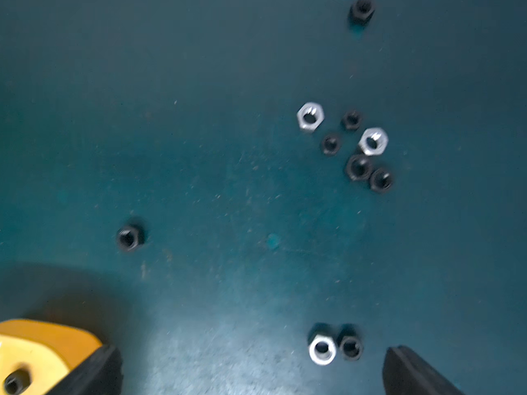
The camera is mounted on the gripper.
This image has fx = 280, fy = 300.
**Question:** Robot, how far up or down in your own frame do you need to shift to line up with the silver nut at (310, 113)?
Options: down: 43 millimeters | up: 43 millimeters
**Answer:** up: 43 millimeters

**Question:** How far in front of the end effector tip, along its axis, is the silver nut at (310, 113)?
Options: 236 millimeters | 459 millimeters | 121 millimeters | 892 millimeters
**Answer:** 236 millimeters

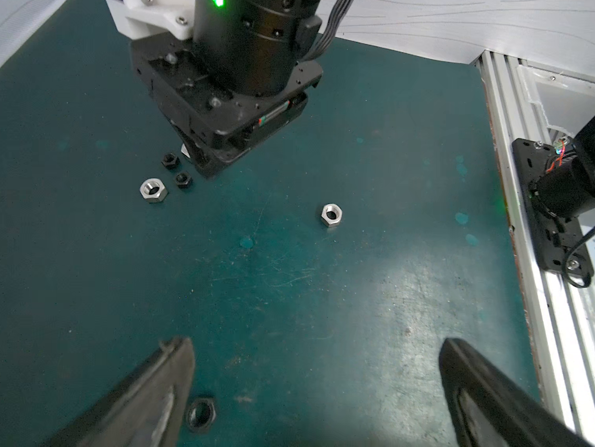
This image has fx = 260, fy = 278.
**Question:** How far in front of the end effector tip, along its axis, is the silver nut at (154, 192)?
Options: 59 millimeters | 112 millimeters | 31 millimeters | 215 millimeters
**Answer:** 215 millimeters

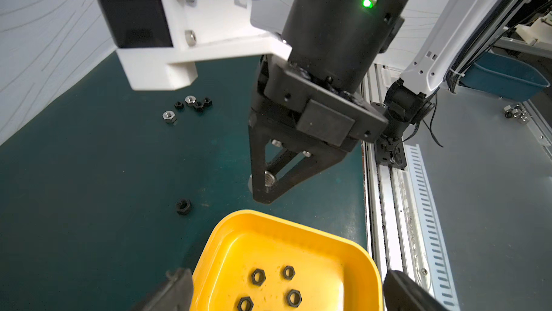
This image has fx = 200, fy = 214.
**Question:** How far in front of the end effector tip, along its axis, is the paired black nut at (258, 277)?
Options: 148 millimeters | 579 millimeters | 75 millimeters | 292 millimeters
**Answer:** 148 millimeters

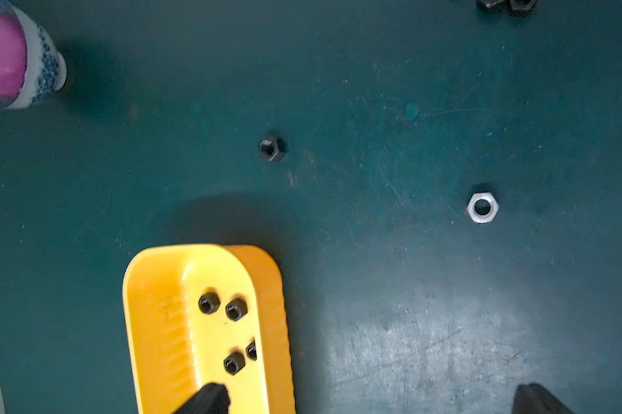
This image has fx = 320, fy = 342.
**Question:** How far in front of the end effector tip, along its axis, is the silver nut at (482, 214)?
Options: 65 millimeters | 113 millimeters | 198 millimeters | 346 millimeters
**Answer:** 198 millimeters

